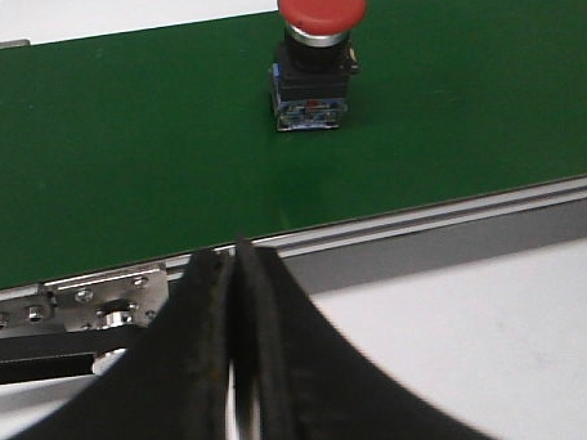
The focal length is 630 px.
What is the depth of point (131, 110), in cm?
33.1
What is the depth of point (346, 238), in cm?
30.0
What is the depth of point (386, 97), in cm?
33.8
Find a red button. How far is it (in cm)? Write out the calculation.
Position in the image: (322, 3)
Edge pixels: (278, 3), (366, 3)
Size in the image = 366 − 278 = 88 px
True size ≈ 3.6 cm
Distance = focal length × true size / size in the image = 630 × 3.6 / 88 = 25.8 cm
